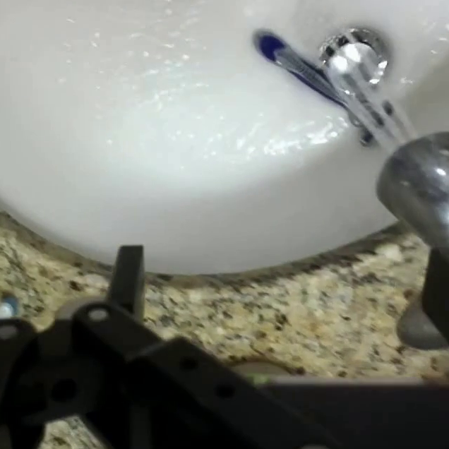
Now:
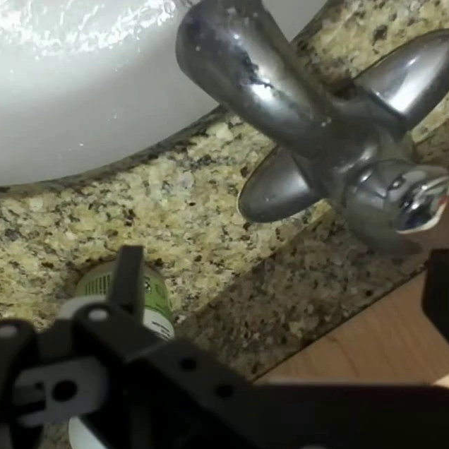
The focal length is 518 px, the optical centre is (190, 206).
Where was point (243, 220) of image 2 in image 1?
[397, 343]
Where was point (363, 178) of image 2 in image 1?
out of view
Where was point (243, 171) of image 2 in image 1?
[406, 293]
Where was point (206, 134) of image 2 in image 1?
[374, 253]
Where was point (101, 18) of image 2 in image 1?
[269, 127]
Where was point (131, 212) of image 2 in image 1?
[284, 317]
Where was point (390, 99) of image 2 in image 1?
out of view
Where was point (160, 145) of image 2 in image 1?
[323, 256]
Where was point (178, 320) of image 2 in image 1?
hidden
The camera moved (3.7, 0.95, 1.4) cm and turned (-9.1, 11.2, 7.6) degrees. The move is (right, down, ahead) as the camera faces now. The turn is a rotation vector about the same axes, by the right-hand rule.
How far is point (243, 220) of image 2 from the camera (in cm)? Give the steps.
Same point in image 1: (397, 343)
Lens distortion: small
Without the rotation = (397, 343) rotated by (9.1, -11.2, -7.6) degrees = (293, 233)
Parallax in x = 293 - 243 = 50 px
Pixels from centre = 293 - 190 = 103 px
Depth = (focal length * move right - pixels from centre * move ahead) / parallax = (518 * 3.7 - 103 * 1.4) / 50 = (1916.6 - 144.2) / 50 = 1772.4 / 50 = 35.4 cm
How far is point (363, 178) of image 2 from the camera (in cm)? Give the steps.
Same point in image 1: out of view, so can't triangulate
Depth by eye: about 25.3 cm
